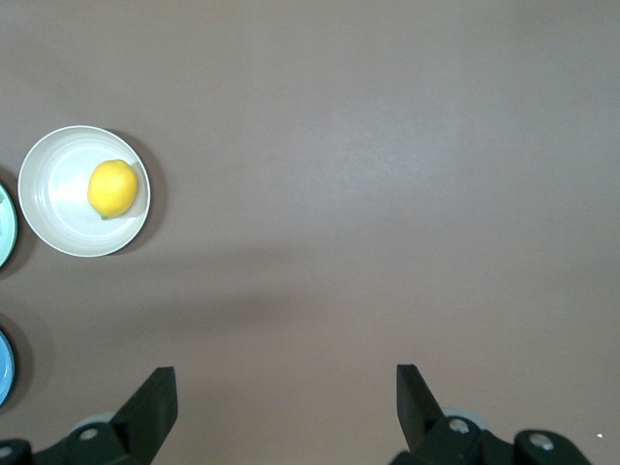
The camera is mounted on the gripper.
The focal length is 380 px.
Q1. Camera-frame coordinates of the lemon (x right, y down, z forward), in inches?
A1. (-11.1, -2.6, 20.8)

